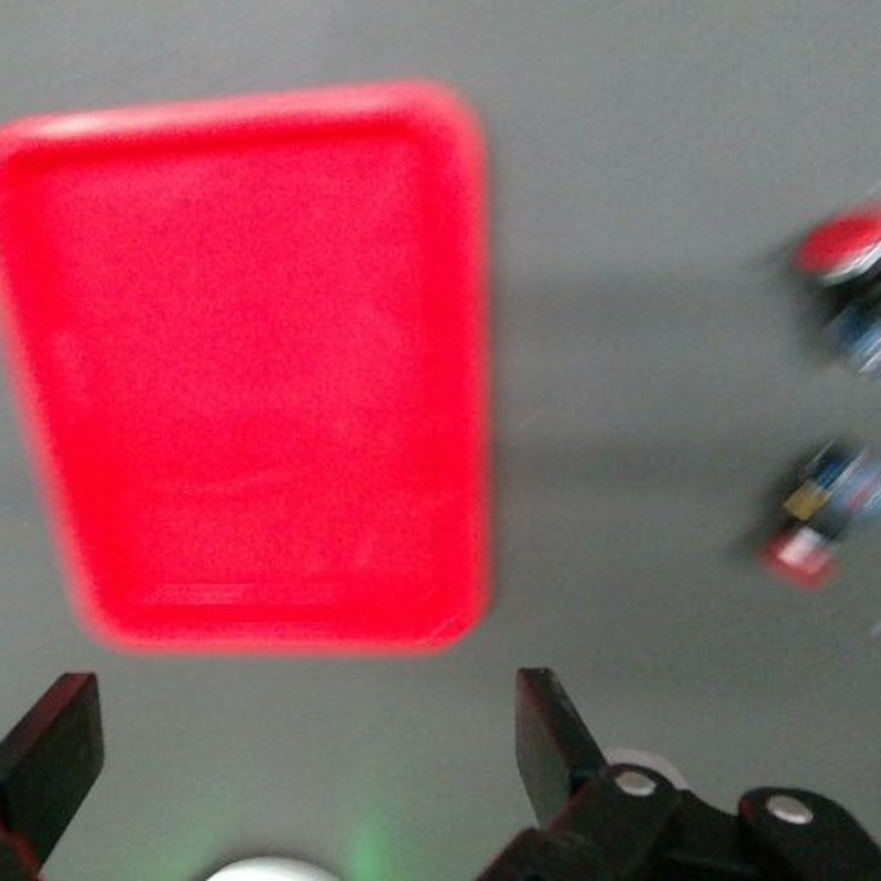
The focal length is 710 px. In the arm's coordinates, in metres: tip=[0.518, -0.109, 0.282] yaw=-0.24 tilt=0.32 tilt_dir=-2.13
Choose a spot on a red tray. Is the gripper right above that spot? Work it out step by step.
Red tray: at (243, 366)
Going straight down, the gripper lands at: (386, 371)
Error right in the picture ≈ -0.087 m
Error up in the picture ≈ 0.001 m
Picture right, in the arm's axes = (cos(yaw), sin(yaw)) = (cos(-0.24), sin(-0.24)) = (0.971, -0.238)
Picture up, in the arm's axes = (-sin(yaw), cos(yaw)) = (0.238, 0.971)
Move = error right · picture right + error up · picture up = -0.087 · (0.971, -0.238) + 0.001 · (0.238, 0.971) = (-0.084, 0.022) m
Goal = tip + move = (0.518, -0.109) + (-0.084, 0.022) = (0.434, -0.087) m
Length of the move = √((-0.084)² + 0.022²) = 0.087 m
Lined up (within 0.02 m)? 0.087 ≥ 0.02, so no
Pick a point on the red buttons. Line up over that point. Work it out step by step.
Red buttons: at (802, 553)
Going straight down, the gripper lands at: (386, 371)
Error right in the picture ≈ 0.263 m
Error up in the picture ≈ -0.116 m
Picture right, in the arm's axes = (cos(yaw), sin(yaw)) = (cos(-0.24), sin(-0.24)) = (0.971, -0.238)
Picture up, in the arm's axes = (-sin(yaw), cos(yaw)) = (0.238, 0.971)
Move = error right · picture right + error up · picture up = 0.263 · (0.971, -0.238) + (-0.116) · (0.238, 0.971) = (0.228, -0.175) m
Goal = tip + move = (0.518, -0.109) + (0.228, -0.175) = (0.746, -0.284) m
Length of the move = √(0.228² + (-0.175)²) = 0.287 m
Lined up already (within 0.02 m)? 0.287 ≥ 0.02, so no
